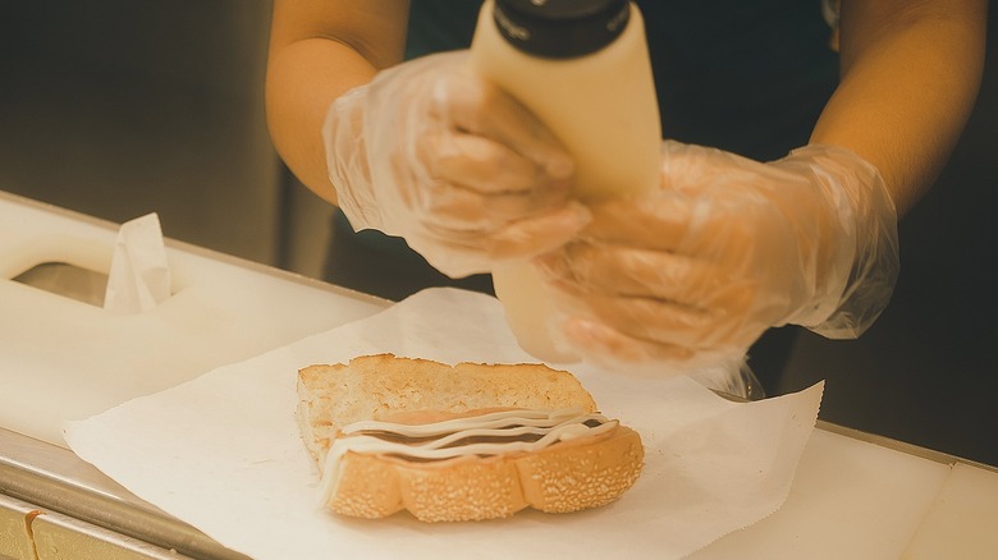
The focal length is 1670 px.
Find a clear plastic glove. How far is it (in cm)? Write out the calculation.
Position in the image: (727, 257)
Edge pixels: (558, 301), (896, 219)
Span in pixels = √((896 - 558)² + (301 - 219)²) = 348 px
Real span ≈ 15.5 cm
Distance from the camera = focal length · real span / span in pixels = 1670 · 15.5 / 348 = 74.4 cm
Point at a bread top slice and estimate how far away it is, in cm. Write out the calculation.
Position in the image: (422, 393)
Edge pixels: (300, 400), (578, 382)
Span in pixels = √((578 - 300)² + (400 - 382)²) = 279 px
Real span ≈ 14.9 cm
Distance from the camera = focal length · real span / span in pixels = 1670 · 14.9 / 279 = 89.2 cm
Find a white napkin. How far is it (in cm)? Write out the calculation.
Position in the image: (138, 267)
Edge pixels: (129, 312), (147, 214)
Span in pixels = √((147 - 129)² + (312 - 214)²) = 100 px
Real span ≈ 5.8 cm
Distance from the camera = focal length · real span / span in pixels = 1670 · 5.8 / 100 = 96.9 cm
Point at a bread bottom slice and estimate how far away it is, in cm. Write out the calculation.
Position in the image: (490, 480)
Edge pixels: (332, 495), (641, 464)
Span in pixels = √((641 - 332)² + (495 - 464)²) = 311 px
Real span ≈ 15.0 cm
Distance from the camera = focal length · real span / span in pixels = 1670 · 15.0 / 311 = 80.5 cm
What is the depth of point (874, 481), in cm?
86.9
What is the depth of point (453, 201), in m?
0.720
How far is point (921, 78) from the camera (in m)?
0.901
